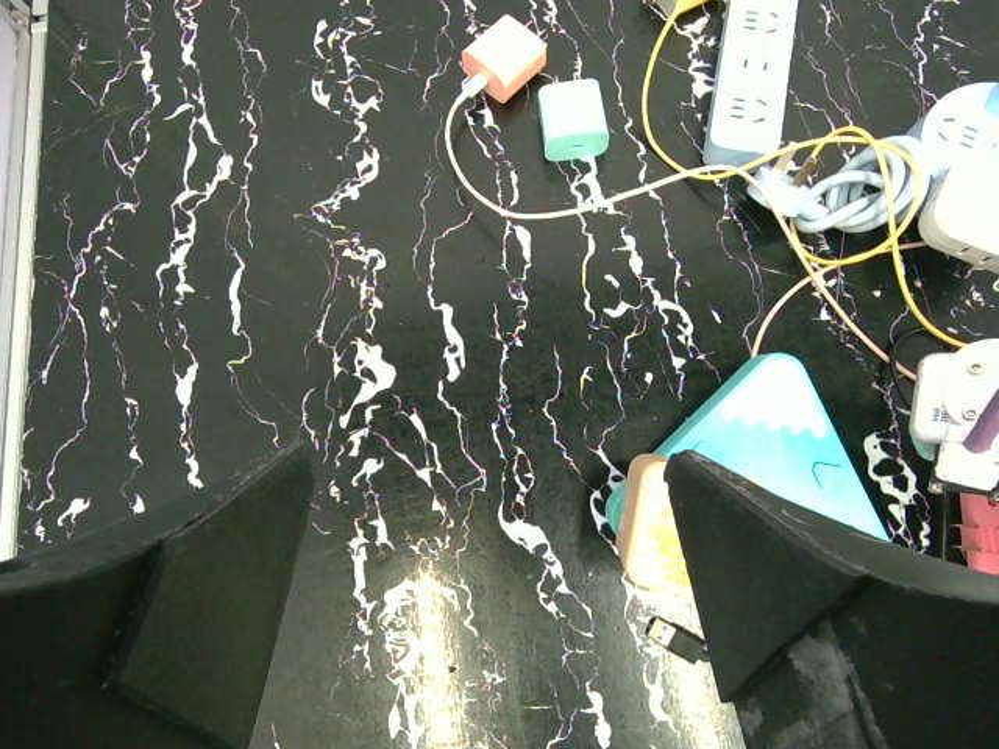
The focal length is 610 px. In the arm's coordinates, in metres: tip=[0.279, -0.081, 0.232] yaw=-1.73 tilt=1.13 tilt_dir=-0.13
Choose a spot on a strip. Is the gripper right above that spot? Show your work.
Strip: pixel (756, 70)
Spot straight below the gripper: (520, 511)
Error right in the image: about 0.155 m
Error up in the image: about 0.280 m
Image right, in the arm's axes = (cos(yaw), sin(yaw)) = (cos(-1.73), sin(-1.73)) = (-0.159, -0.987)
Image up, in the arm's axes = (-sin(yaw), cos(yaw)) = (0.987, -0.159)
Move = error right * image right + error up * image up = 0.155 * (-0.159, -0.987) + 0.280 * (0.987, -0.159) = (0.252, -0.198) m
Target = tip + move = (0.279, -0.081) + (0.252, -0.198) = (0.531, -0.279) m
Length of the move = sqrt(0.252^2 + (-0.198)^2) = 0.320 m
Lined up (within 0.02 m)? 0.320 >= 0.02, so no
